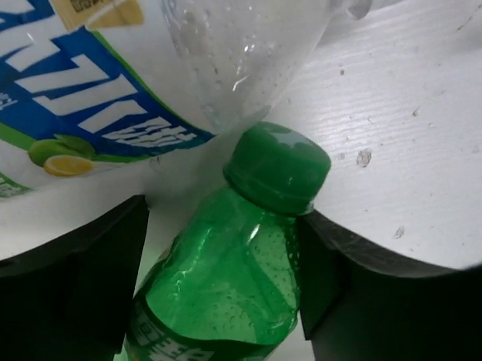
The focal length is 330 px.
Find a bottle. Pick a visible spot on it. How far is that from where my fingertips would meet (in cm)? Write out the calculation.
Where the fingertips would meet: at (214, 201), depth ~ 14.9 cm
Bottle: at (218, 300), depth ~ 9.6 cm
Forward = object depth - fingertip depth = 9.6 - 14.9 = -5.3 cm
Right of the fingertips ~ 0.3 cm
Down from the fingertips ~ 2.3 cm
Distance = sqrt(forward**2 + right**2 + down**2) = sqrt((-5.3)**2 + 0.3**2 + 2.3**2) = 5.8 cm
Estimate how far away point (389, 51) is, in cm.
12.0
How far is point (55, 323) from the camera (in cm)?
7.1
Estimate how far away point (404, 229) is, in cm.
15.3
